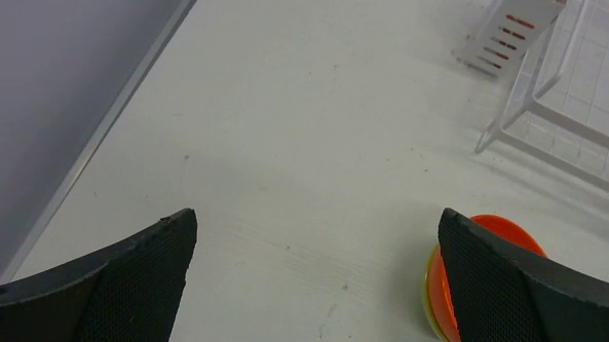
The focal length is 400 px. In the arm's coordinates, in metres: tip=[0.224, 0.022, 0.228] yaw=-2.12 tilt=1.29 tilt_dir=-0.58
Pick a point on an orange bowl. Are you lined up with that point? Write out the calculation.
Orange bowl: at (439, 308)
Where the gripper would land if lowered straight down: (300, 308)
Gap right in the image: about 0.095 m
Gap up in the image: about -0.009 m
Image right, in the arm's axes = (cos(yaw), sin(yaw)) = (cos(-2.12), sin(-2.12)) = (-0.522, -0.853)
Image up, in the arm's axes = (-sin(yaw), cos(yaw)) = (0.853, -0.522)
Move = gap right * image right + gap up * image up = 0.095 * (-0.522, -0.853) + (-0.009) * (0.853, -0.522) = (-0.057, -0.076) m
New position = tip + move = (0.224, 0.022) + (-0.057, -0.076) = (0.167, -0.054) m
Length of the move = sqrt((-0.057)^2 + (-0.076)^2) = 0.095 m
Lined up (within 0.02 m)? 0.095 >= 0.02, so no
